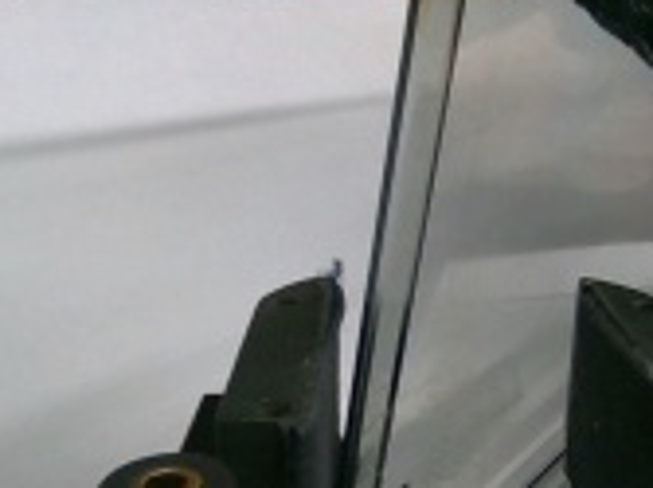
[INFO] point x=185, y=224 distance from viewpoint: 8.7 inches
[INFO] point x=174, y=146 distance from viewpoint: 9.6 inches
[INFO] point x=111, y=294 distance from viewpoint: 7.6 inches
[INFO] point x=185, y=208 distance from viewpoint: 8.9 inches
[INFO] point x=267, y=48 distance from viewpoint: 12.2 inches
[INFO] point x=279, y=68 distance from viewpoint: 12.0 inches
